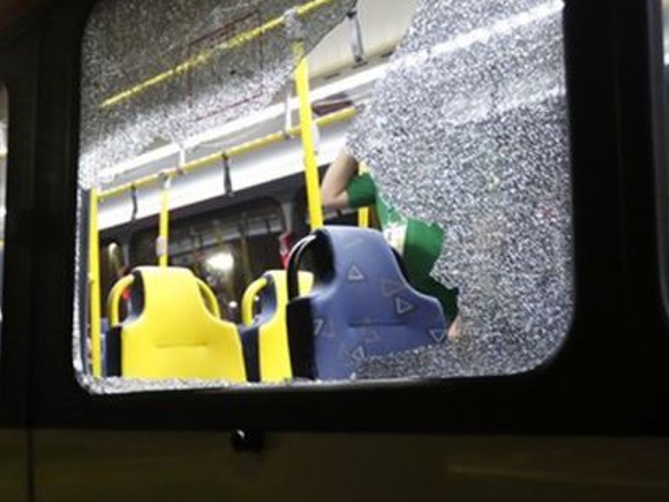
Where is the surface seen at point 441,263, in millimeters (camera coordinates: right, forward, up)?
(177, 1796, -20)

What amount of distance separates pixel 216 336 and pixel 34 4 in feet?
4.77

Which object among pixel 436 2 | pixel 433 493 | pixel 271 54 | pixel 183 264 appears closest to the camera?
pixel 433 493

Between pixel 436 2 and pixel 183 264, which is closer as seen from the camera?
pixel 436 2

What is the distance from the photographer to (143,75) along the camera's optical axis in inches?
97.5

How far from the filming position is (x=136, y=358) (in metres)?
3.34

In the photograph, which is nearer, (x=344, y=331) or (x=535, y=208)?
(x=535, y=208)

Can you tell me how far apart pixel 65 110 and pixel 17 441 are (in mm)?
802

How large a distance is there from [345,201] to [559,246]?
4.42 feet

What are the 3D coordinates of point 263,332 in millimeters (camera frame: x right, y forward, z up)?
(-232, 3457, -265)

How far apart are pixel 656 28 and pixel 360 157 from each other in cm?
74

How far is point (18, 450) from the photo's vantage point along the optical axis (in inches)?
99.6

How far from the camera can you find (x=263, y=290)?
4168 millimetres

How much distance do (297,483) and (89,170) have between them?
3.47 ft

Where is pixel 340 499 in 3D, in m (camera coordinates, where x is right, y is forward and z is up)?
(0.01, 1.72, -0.40)

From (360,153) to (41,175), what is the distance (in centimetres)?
92

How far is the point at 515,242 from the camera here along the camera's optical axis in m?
1.62

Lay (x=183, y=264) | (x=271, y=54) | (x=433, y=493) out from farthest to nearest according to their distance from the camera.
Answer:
(x=183, y=264), (x=271, y=54), (x=433, y=493)

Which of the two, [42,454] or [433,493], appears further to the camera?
[42,454]

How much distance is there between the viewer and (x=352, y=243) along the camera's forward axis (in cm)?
248

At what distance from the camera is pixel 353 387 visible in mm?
1719

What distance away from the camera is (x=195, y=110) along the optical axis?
2501 millimetres

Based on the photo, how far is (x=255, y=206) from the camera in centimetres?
528
